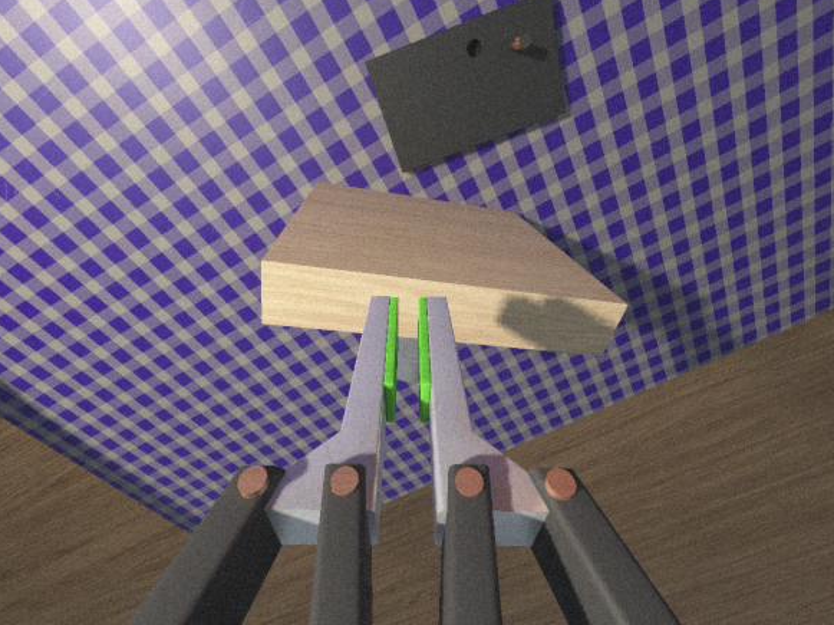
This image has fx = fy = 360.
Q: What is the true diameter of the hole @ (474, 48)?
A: 1 centimetre
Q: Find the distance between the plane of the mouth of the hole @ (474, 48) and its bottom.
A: 1 centimetre
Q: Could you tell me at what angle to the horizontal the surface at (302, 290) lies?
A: 0°
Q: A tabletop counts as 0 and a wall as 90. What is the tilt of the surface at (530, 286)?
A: 89°
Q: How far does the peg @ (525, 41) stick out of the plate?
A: 2 centimetres
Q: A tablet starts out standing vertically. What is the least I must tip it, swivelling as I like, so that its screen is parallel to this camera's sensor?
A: 58°
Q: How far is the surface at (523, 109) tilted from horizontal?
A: 0°
